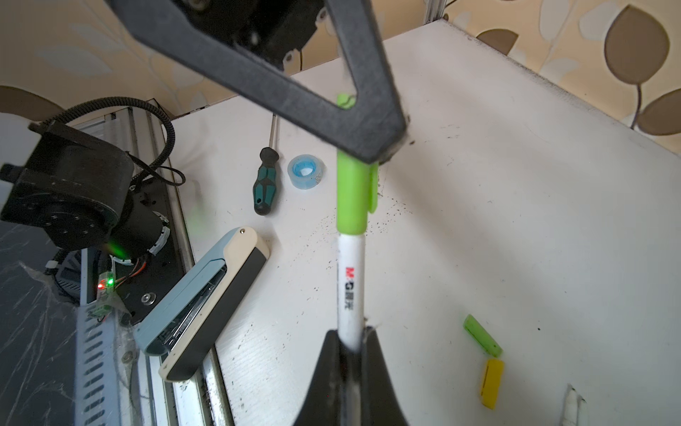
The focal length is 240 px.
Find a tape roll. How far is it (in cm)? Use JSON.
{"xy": [306, 166], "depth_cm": 38.0}
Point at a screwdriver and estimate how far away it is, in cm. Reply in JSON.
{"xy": [266, 184], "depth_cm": 33.4}
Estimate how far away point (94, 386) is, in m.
0.24
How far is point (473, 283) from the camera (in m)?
0.29
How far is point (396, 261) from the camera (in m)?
0.30
